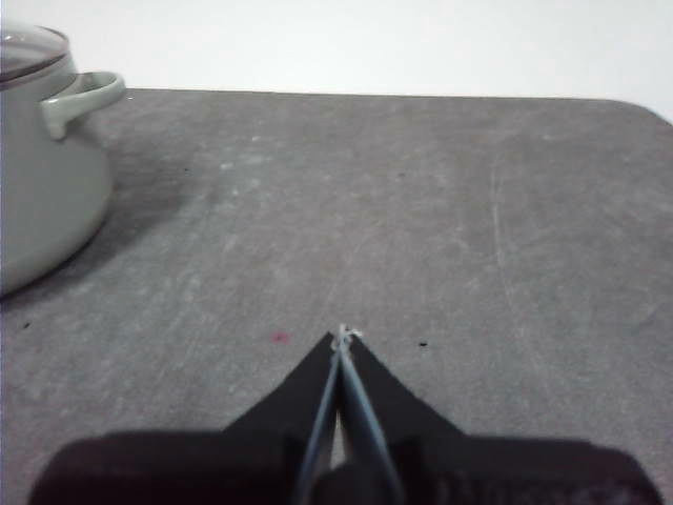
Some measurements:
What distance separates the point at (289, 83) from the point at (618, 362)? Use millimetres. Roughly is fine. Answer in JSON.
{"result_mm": 593}
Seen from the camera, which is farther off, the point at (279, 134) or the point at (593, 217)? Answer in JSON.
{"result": "point at (279, 134)"}
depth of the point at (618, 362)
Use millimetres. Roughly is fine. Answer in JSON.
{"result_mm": 287}
